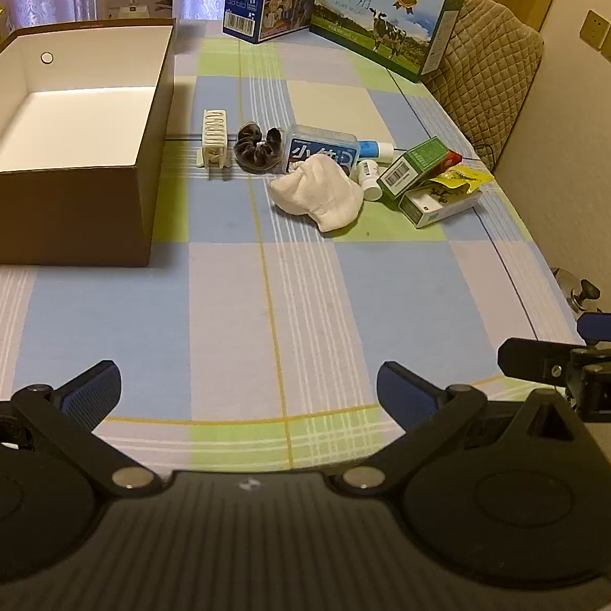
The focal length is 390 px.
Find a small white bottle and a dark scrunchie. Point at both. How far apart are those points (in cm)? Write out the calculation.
Small white bottle: pixel (370, 178), depth ≈ 43.2 cm
Dark scrunchie: pixel (257, 149), depth ≈ 43.4 cm
Difference in the image plane ≈ 13.3 cm
Depth difference = 43.4 - 43.2 = 0.2 cm
Distance = sqrt(difference in the image plane^2 + depth difference^2) = sqrt(13.3^2 + 0.2^2) = 13.3 cm
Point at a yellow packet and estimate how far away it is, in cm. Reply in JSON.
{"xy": [461, 180], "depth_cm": 40.9}
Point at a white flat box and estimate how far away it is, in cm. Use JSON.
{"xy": [440, 206], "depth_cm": 41.4}
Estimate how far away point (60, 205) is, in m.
0.278
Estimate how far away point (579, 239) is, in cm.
72.5
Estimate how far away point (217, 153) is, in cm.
41.2
